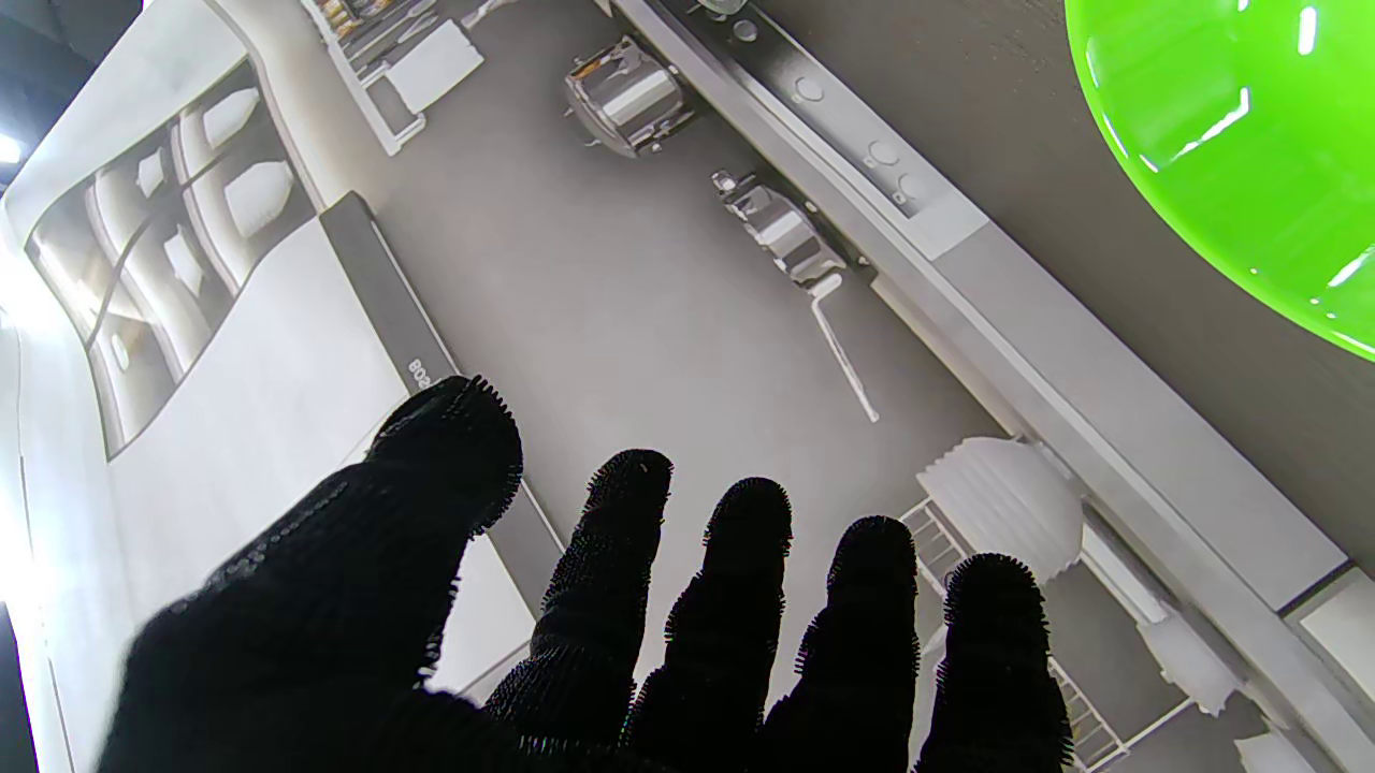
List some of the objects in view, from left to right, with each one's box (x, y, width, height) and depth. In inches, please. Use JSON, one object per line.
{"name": "metal pot", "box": [565, 37, 129, 121], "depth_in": 23.0}
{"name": "white dish rack", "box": [900, 497, 230, 276], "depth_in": 14.5}
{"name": "green bowl", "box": [1066, 0, 309, 361], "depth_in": 7.1}

